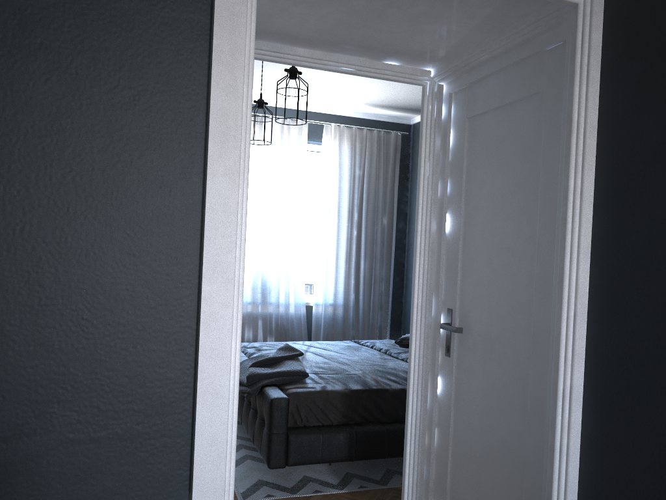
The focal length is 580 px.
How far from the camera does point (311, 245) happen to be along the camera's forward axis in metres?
6.68

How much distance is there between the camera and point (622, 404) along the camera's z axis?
159cm

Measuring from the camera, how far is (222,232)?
136 cm

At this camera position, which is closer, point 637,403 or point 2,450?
point 2,450

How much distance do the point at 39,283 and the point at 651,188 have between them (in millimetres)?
1533

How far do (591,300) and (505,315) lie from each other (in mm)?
460

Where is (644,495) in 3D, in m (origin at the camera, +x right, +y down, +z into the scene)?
(0.82, 0.62, 1.51)

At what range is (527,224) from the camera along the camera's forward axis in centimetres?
205

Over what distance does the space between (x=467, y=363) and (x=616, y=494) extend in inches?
33.2

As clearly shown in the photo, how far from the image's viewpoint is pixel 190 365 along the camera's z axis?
1.38 m

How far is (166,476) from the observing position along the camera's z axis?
1.37m

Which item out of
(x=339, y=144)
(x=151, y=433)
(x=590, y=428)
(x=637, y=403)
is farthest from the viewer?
(x=339, y=144)

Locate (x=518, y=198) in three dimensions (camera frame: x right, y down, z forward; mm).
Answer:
(678, -222, 2105)

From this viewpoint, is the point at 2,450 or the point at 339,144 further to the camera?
the point at 339,144

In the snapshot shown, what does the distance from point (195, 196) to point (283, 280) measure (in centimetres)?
475

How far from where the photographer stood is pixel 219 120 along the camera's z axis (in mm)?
1352

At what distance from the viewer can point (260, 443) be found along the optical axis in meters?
3.43

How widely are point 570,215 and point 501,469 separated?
100cm

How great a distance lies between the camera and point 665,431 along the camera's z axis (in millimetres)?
1463

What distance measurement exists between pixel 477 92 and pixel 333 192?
393 cm

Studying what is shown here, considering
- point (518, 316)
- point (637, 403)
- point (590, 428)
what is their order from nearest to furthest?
1. point (637, 403)
2. point (590, 428)
3. point (518, 316)

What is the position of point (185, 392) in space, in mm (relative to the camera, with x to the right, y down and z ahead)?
(-354, 320, 1380)

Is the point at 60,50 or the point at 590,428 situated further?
the point at 590,428
